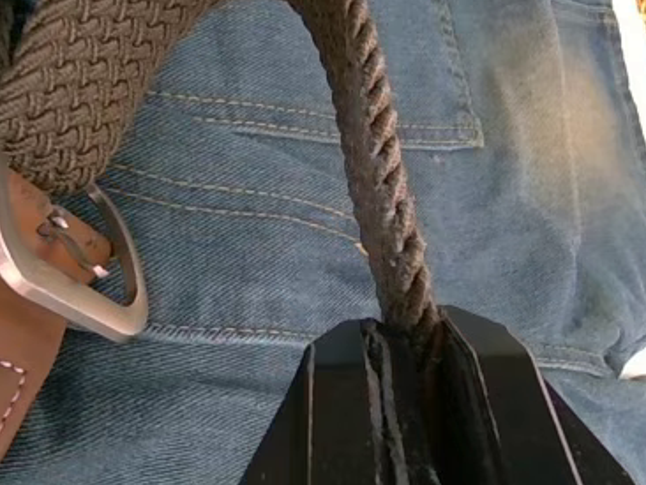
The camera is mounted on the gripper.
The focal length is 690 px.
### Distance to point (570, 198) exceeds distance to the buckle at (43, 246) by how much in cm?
Approx. 23.2 cm

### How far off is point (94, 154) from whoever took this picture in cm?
Approx. 13.7 cm

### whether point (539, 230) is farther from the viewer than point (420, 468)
Yes

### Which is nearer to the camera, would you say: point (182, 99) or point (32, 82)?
Point (32, 82)

